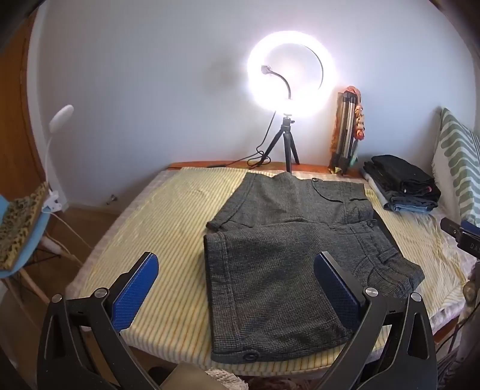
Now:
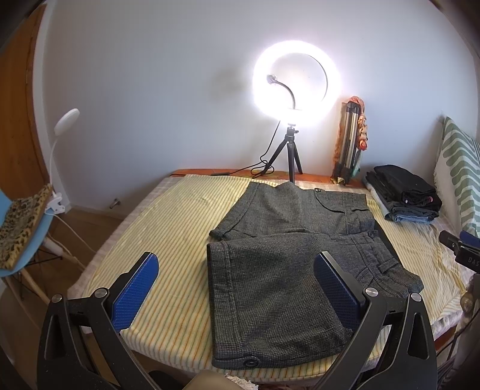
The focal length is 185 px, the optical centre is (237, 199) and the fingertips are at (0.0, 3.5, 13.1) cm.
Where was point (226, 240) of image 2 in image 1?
[223, 231]
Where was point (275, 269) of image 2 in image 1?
[273, 259]
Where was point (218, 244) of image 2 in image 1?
[215, 235]
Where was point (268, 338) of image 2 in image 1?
[268, 330]
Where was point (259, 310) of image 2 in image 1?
[258, 301]
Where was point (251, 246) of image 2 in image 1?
[249, 237]
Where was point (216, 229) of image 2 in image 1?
[213, 220]
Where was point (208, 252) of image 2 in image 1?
[205, 244]
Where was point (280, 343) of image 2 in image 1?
[280, 335]
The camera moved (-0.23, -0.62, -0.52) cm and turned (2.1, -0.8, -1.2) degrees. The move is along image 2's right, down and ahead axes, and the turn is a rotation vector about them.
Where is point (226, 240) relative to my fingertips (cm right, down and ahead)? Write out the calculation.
In image 1: (223, 231)
Lens distortion: small
With the camera's turn undone = (223, 231) rotated by (-2.1, 0.8, 1.2) degrees = (225, 238)
Disparity in y = 238 − 240 = -2 px, too small to triangulate
Depth ≈ 35.9 cm
Right of the camera = (x − centre x) × depth ÷ focal length = (226 − 237) × 35.9 ÷ 185 = -2.1 cm
Down from the camera = (y − centre y) × depth ÷ focal length = (240 − 199) × 35.9 ÷ 185 = 8.0 cm
From the fingertips = (right, down, depth) − fingertips = (-2.1, 8.0, 35.9) − (0.0, 3.5, 13.1) = (-2.1, 4.5, 22.8) cm
Between the fingers? no
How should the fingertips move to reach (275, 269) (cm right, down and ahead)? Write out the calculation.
In image 1: (273, 259)
Lens distortion: small
With the camera's turn undone = (273, 259) rotated by (-2.1, 0.8, 1.2) degrees = (275, 268)
Disparity in y = 268 − 269 = -1 px, too small to triangulate
Depth ≈ 28.2 cm
Right of the camera ≈ 6.3 cm
Down from the camera ≈ 11.4 cm
From the fingertips = (right, down, depth) − fingertips = (6.3, 11.4, 28.2) − (0.0, 3.5, 13.1) = (6.3, 7.9, 15.1) cm
Between the fingers? no
